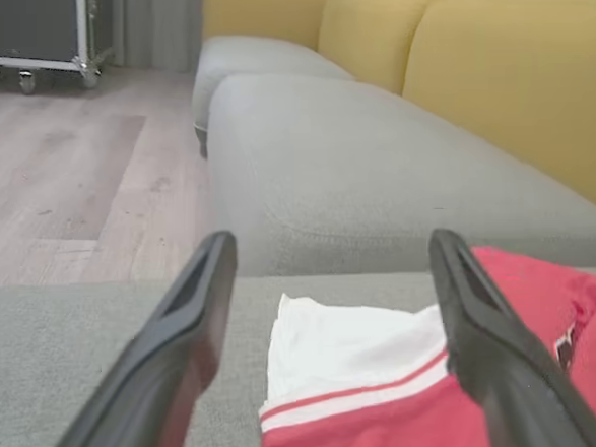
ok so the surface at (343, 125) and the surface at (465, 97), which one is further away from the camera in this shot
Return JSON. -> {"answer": "surface at (465, 97)"}
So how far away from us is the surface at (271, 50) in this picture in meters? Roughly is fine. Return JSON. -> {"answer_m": 2.1}
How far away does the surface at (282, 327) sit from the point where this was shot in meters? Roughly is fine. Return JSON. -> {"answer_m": 0.3}
